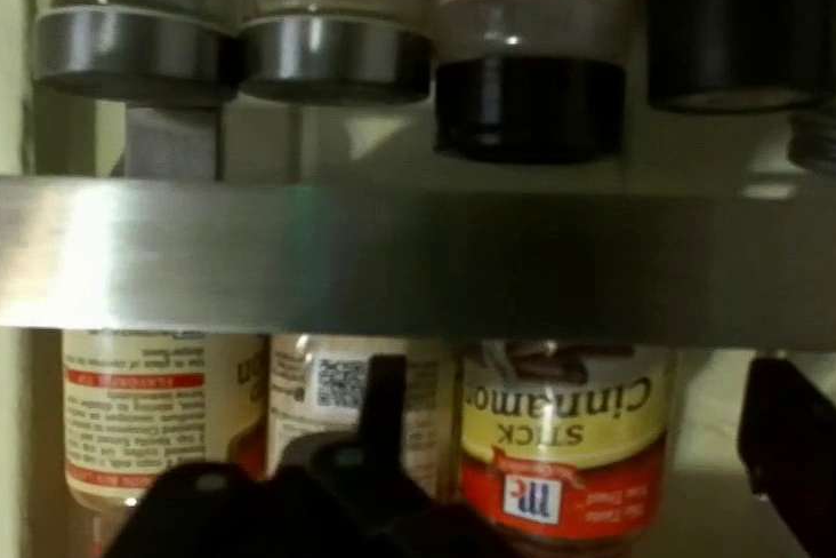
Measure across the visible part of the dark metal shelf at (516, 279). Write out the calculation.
True size ~ 2.2 cm
Edge pixels: (515, 335), (519, 194)
Size in the image = sqrt((519 - 515)**2 + (335 - 194)**2) = 141 px
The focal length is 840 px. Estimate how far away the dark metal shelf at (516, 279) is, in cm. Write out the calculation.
Distance = focal length * true size / size in the image = 840 * 2.2 / 141 = 13.1 cm
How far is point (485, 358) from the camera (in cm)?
16.4
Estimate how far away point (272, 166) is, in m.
0.215
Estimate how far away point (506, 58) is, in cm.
17.4
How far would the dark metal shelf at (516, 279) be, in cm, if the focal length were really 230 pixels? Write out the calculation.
Distance = focal length * true size / size in the image = 230 * 2.2 / 141 = 3.6 cm
